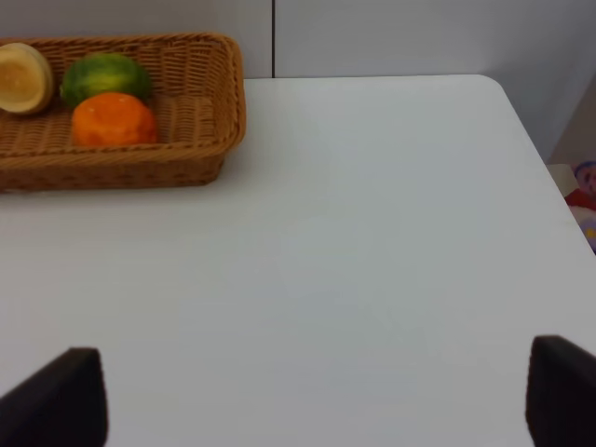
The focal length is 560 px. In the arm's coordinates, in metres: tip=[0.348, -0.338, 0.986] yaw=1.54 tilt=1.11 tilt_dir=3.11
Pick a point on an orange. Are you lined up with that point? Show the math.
Orange: at (113, 118)
Where the gripper would land if lowered vertically: below the picture
Error right in the picture ≈ -0.167 m
Error up in the picture ≈ 0.348 m
Picture right, in the arm's axes = (cos(yaw), sin(yaw)) = (cos(1.54), sin(1.54)) = (0.031, 1.000)
Picture up, in the arm's axes = (-sin(yaw), cos(yaw)) = (-1.000, 0.031)
Move = error right × picture right + error up × picture up = -0.167 × (0.031, 1.000) + 0.348 × (-1.000, 0.031) = (-0.353, -0.156) m
Target = tip + move = (0.348, -0.338) + (-0.353, -0.156) = (-0.005, -0.494) m
Length of the move = √((-0.353)² + (-0.156)²) = 0.386 m
Lined up (within 0.02 m)? 0.386 ≥ 0.02, so no
